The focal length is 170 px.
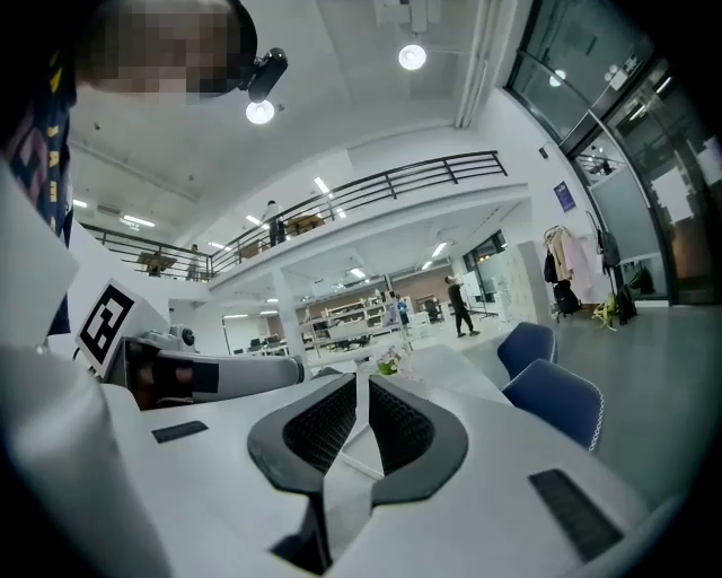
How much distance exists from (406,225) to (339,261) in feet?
7.353

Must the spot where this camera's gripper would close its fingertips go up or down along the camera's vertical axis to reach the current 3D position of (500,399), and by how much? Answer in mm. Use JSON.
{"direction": "down", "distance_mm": 276}

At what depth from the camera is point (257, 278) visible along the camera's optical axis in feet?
11.395

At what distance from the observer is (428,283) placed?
678.1 cm

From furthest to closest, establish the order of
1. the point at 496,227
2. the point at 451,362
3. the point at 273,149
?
the point at 496,227, the point at 273,149, the point at 451,362

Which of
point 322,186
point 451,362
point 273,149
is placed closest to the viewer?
point 451,362

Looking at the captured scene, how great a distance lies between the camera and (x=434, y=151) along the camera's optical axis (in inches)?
118.72

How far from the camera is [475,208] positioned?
8.828ft

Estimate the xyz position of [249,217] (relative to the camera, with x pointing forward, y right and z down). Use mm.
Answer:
(5490, -4228, -2924)

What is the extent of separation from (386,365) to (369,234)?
8.529ft

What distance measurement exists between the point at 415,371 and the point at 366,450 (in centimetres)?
53.8

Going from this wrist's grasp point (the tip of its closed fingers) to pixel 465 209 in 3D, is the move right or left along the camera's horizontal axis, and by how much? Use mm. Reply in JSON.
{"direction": "right", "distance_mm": 1911}

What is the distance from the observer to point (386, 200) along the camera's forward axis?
312.2 cm

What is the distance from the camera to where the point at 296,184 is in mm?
4770

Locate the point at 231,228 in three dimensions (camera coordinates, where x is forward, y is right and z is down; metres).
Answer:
(5.779, -5.319, -2.703)

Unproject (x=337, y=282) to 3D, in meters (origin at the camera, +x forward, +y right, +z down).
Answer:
(3.470, -0.484, -0.237)

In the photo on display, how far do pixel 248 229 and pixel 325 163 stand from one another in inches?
170.75

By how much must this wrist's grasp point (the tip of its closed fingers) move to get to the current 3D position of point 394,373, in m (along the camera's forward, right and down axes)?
(0.616, 0.154, 0.300)

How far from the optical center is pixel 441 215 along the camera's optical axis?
108.97 inches

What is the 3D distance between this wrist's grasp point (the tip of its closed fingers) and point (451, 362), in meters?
0.895

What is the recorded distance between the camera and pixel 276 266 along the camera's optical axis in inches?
129.76

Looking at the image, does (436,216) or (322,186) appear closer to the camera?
(436,216)

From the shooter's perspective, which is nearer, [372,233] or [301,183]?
[372,233]

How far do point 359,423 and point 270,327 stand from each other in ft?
28.114

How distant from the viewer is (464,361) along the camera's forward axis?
761 mm

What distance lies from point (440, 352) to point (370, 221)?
2563 millimetres
